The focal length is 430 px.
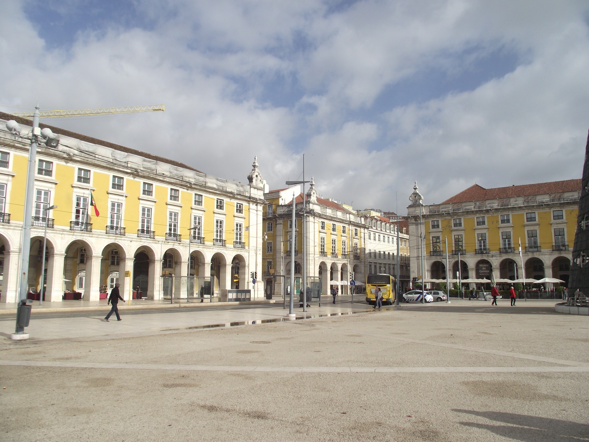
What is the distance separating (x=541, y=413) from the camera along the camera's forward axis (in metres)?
5.74

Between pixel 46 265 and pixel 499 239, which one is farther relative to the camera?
pixel 499 239

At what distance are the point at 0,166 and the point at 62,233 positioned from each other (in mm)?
6599

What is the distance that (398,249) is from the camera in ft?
135

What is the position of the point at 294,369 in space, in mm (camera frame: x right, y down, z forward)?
(9, 2993, 8750)

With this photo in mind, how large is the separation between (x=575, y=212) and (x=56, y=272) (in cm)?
6039

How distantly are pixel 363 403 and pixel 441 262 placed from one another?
6464cm

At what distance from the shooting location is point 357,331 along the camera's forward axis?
16.2 m

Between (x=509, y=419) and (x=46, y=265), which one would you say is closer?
(x=509, y=419)

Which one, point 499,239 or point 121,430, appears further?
point 499,239

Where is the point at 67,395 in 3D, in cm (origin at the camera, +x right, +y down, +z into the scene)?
(-350, 269, 668)

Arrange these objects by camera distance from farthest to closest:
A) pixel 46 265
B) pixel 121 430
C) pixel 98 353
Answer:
pixel 46 265, pixel 98 353, pixel 121 430

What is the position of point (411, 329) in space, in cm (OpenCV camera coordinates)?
(448, 417, 1662)

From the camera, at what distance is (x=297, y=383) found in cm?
754

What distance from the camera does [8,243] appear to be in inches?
1278

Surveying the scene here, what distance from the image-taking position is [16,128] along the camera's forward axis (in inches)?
539

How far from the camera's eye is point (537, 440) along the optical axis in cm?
475

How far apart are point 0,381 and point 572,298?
2688 centimetres

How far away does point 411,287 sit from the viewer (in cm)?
5988

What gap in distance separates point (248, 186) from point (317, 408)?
49.2 meters

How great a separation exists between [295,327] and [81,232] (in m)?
26.2

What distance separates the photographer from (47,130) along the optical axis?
13656mm

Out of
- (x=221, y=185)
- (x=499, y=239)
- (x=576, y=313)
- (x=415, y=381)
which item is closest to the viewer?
(x=415, y=381)
